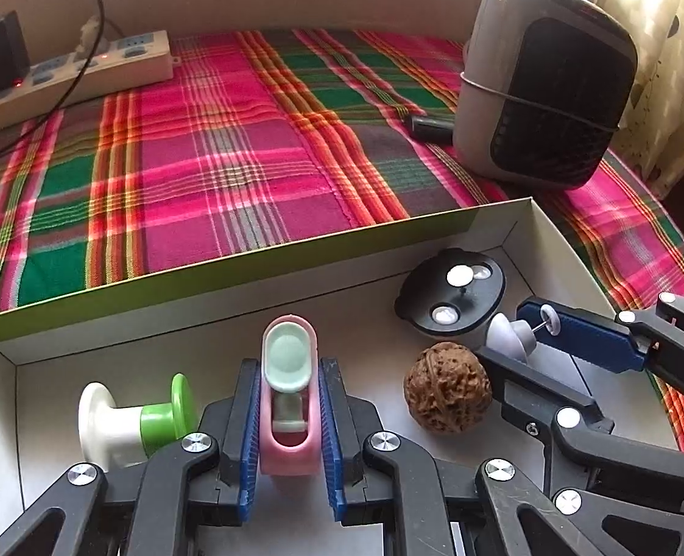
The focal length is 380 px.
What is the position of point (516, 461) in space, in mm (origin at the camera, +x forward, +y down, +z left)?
(124, 71, -71)

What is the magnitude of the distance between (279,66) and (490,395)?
29.6cm

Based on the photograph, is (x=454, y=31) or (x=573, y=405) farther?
(x=454, y=31)

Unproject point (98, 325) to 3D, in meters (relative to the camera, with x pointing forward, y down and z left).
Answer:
(0.109, 0.017, 0.083)

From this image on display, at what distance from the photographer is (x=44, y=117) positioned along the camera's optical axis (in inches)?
7.40

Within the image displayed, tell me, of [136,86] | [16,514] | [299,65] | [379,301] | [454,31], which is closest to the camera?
[16,514]

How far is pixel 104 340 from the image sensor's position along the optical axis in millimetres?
116

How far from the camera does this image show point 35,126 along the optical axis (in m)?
0.190

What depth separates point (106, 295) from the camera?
101 millimetres

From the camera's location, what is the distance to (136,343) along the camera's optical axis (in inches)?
4.84

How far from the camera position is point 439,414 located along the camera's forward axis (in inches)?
4.47

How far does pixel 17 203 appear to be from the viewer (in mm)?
153

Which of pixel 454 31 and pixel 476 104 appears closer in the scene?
pixel 476 104

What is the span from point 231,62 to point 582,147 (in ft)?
0.935

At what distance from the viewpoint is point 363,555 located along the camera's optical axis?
0.098 meters

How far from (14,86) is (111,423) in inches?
12.09

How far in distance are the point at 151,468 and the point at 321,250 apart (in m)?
0.087
